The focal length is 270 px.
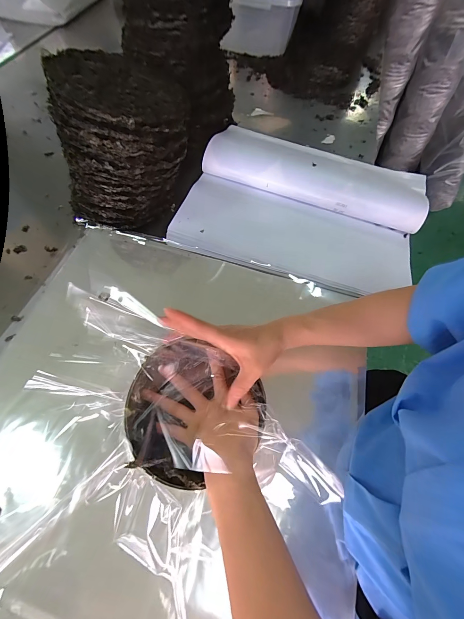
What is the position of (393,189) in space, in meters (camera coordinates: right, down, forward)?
(0.367, -0.271, 0.603)

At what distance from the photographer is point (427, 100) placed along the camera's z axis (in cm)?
136.7

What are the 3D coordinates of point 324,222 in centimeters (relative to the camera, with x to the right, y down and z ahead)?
(20.3, -19.2, 58.6)

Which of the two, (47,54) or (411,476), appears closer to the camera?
(411,476)

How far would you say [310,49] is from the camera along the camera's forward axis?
102.0 cm

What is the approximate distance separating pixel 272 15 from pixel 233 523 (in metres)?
1.24

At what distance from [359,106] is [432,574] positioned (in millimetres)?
1112

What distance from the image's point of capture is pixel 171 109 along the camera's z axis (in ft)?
1.31

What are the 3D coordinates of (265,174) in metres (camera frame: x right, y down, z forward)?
(0.075, -0.304, 0.600)

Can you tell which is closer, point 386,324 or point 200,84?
point 386,324

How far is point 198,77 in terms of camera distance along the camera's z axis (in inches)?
20.15

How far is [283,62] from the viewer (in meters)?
0.93

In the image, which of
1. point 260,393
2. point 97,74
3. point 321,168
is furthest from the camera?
point 321,168

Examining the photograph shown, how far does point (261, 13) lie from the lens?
0.81 m

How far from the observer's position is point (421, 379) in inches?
11.76

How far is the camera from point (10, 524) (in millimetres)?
310

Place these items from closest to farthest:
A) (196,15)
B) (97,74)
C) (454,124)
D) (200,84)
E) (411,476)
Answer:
(411,476) < (97,74) < (196,15) < (200,84) < (454,124)

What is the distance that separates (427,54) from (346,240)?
1.39m

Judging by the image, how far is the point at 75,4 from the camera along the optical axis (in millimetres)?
846

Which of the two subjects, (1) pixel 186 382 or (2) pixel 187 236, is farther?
(2) pixel 187 236

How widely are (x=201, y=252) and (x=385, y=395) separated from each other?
41.9 centimetres

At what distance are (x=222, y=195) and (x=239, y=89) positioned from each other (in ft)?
1.74

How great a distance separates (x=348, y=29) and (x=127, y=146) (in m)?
1.19
